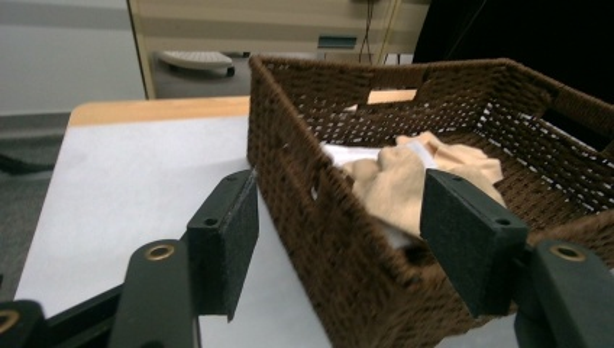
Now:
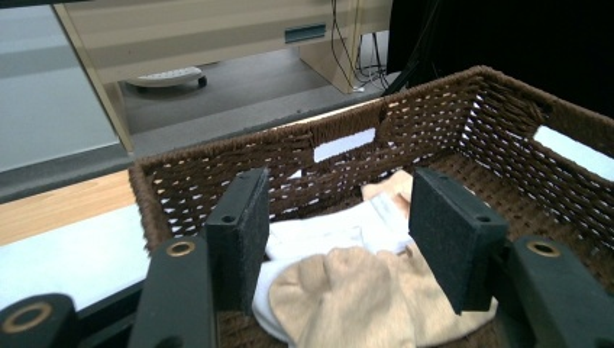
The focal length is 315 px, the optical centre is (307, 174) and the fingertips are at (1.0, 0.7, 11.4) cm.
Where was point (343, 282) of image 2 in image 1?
[394, 165]
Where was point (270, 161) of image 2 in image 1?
[338, 89]
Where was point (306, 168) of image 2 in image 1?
[361, 104]
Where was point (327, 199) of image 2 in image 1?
[368, 141]
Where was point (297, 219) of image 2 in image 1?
[345, 146]
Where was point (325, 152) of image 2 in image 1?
[377, 97]
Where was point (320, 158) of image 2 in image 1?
[372, 101]
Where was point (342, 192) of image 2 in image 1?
[380, 138]
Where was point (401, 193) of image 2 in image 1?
[430, 142]
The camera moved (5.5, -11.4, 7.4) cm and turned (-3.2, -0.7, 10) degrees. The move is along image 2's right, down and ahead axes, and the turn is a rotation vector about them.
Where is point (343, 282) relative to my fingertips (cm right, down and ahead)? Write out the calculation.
Same point in image 1: (394, 165)
Lens distortion: small
Without the rotation = (394, 165) rotated by (3.2, 0.7, -10) degrees = (394, 132)
Parallax in y = 132 - 282 = -150 px
Pixels from centre = 132 - 174 = -42 px
Depth = (focal length · move down - pixels from centre · move ahead) / parallax = (315 · (-11.4) - (-42) · 7.4) / (-150) = (-3591 - (-310.8)) / (-150) = -3280.2 / (-150) = 21.9 cm
Right of the camera = (x - centre x) · depth / focal length = (343 - 307) · 21.9 / 315 = 2.5 cm
Down from the camera = (y - centre y) · depth / focal length = (282 - 174) · 21.9 / 315 = 7.5 cm
From the fingertips = (right, down, depth) - fingertips = (2.5, 7.5, 21.9) - (1.0, 0.7, 11.4) = (1.5, 6.8, 10.5) cm
Between the fingers? no
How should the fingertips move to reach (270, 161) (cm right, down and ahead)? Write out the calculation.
Same point in image 1: (338, 89)
Lens distortion: small
Without the rotation = (338, 89) rotated by (3.2, 0.7, -10) degrees = (325, 65)
Parallax in y = 65 - 161 = -96 px
Pixels from centre = 65 - 174 = -109 px
Depth = (focal length · move down - pixels from centre · move ahead) / parallax = (315 · (-11.4) - (-109) · 7.4) / (-96) = (-3591 - (-806.6)) / (-96) = -2784.4 / (-96) = 29.0 cm
Right of the camera = (x - centre x) · depth / focal length = (270 - 307) · 29.0 / 315 = -3.4 cm
Down from the camera = (y - centre y) · depth / focal length = (161 - 174) · 29.0 / 315 = -1.2 cm
From the fingertips = (right, down, depth) - fingertips = (-3.4, -1.2, 29.0) - (1.0, 0.7, 11.4) = (-4.4, -1.9, 17.6) cm
Between the fingers? no
